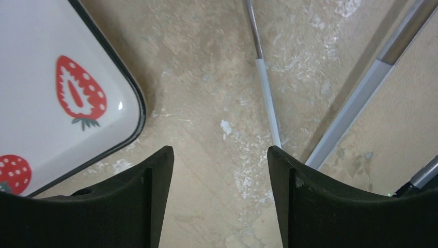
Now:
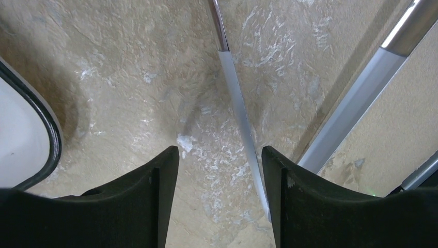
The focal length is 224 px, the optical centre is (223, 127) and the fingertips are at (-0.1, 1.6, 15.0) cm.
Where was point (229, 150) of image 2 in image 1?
[258, 135]
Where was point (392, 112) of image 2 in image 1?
[394, 113]
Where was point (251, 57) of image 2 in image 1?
[278, 65]
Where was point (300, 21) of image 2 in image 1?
[315, 40]
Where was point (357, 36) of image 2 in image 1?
[359, 51]
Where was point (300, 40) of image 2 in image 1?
[314, 53]
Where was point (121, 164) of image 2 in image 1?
[178, 140]
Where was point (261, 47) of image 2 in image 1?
[285, 58]
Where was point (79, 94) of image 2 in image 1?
[158, 87]
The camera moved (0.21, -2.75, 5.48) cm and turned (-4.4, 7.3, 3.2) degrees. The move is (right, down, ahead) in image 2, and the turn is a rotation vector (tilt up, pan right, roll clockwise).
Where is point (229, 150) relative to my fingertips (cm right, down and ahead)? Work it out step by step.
In image 1: (258, 135)
Lens distortion: small
Corrected for the turn = (258, 135) rotated by (4.4, -7.3, -3.2) degrees = (229, 117)
Parallax in y = 117 - 150 = -33 px
Pixels from centre = 117 - 127 = -10 px
Depth = (focal length × move down - pixels from centre × move ahead) / parallax = (224 × (-2.75) - (-10) × 5.48) / (-33) = (-616 - (-54.8)) / (-33) = -561.2 / (-33) = 17.0 cm
Right of the camera = (x - centre x) × depth / focal length = (229 - 223) × 17.0 / 224 = 0.5 cm
Down from the camera = (y - centre y) × depth / focal length = (150 - 127) × 17.0 / 224 = 1.7 cm
From the fingertips = (right, down, depth) - fingertips = (0.5, 1.7, 17.0) - (-0.1, 1.6, 15.0) = (0.6, 0.1, 2.0) cm
Is that point where the fingertips would close? maybe
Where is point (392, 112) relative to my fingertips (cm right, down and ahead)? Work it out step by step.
In image 1: (394, 113)
Lens distortion: small
Corrected for the turn = (394, 113) rotated by (4.4, -7.3, -3.2) degrees = (352, 89)
Parallax in x = 352 - 392 = -40 px
Pixels from centre = 352 - 223 = 129 px
Depth = (focal length × move right - pixels from centre × move ahead) / parallax = (224 × 0.21 - 129 × 5.48) / (-40) = (47.04 - 706.92) / (-40) = -659.88 / (-40) = 16.5 cm
Right of the camera ≈ 12.7 cm
Down from the camera ≈ -1.1 cm
From the fingertips = (right, down, depth) - fingertips = (12.7, -1.1, 16.5) - (-0.1, 1.6, 15.0) = (12.8, -2.7, 1.5) cm
Is that point where the fingertips would close? no
